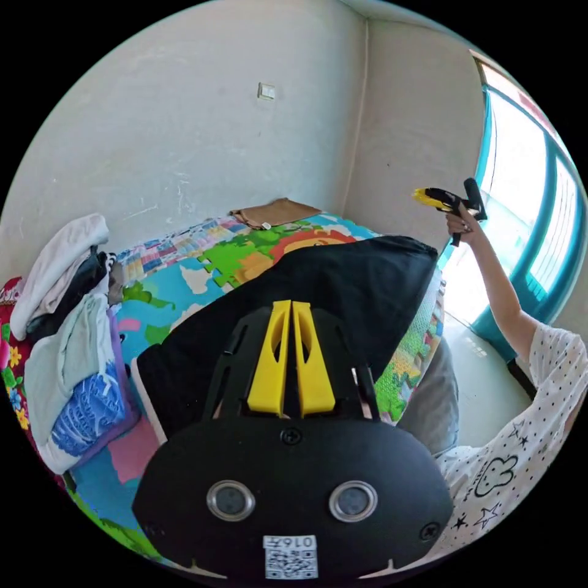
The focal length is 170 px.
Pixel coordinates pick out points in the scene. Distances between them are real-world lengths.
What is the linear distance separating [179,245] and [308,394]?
2.680ft

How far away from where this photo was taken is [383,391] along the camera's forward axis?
0.270 meters

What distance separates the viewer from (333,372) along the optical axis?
72mm

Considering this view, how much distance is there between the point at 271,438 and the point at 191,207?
0.978 m

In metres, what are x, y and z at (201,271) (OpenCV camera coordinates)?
(-0.296, -0.087, 0.493)

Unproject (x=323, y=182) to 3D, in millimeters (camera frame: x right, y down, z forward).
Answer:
(237, -996, 1265)

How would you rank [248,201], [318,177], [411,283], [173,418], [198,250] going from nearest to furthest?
1. [173,418]
2. [411,283]
3. [198,250]
4. [248,201]
5. [318,177]

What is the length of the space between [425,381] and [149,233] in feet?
3.998

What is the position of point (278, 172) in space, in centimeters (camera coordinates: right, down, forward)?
(-10.9, -81.3, 93.3)

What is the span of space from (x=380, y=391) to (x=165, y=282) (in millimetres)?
633

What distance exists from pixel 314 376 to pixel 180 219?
96.1cm

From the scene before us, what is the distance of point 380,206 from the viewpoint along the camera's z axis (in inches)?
56.84

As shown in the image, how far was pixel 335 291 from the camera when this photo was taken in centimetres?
40.8

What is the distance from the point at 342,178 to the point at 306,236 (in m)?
1.204

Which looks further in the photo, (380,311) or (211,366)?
(380,311)

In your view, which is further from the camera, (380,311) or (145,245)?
(145,245)

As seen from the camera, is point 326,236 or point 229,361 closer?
point 229,361

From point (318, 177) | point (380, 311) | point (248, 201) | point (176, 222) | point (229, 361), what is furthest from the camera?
point (318, 177)

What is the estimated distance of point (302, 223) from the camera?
2.640ft

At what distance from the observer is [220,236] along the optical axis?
682 mm

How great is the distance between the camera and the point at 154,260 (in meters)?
0.538

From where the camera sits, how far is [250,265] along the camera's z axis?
524 millimetres

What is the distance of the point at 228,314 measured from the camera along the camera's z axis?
0.331 m
